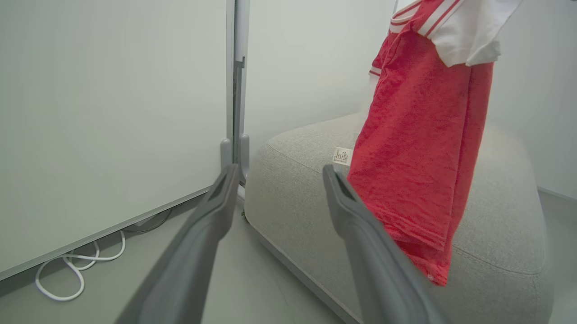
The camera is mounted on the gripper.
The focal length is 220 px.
Operator: Is the gap between the camera and the seat at (306, 189) smaller than 0.2 m? Reply YES or NO.
Robot: NO
Operator: I'm wondering how far the hanging garment at (419, 148) is from the point at (492, 246). [m] A rough figure will do.
Robot: roughly 0.16 m
Operator: The hanging garment at (419, 148) or the point at (306, 240), which one's closer?
Robot: the hanging garment at (419, 148)
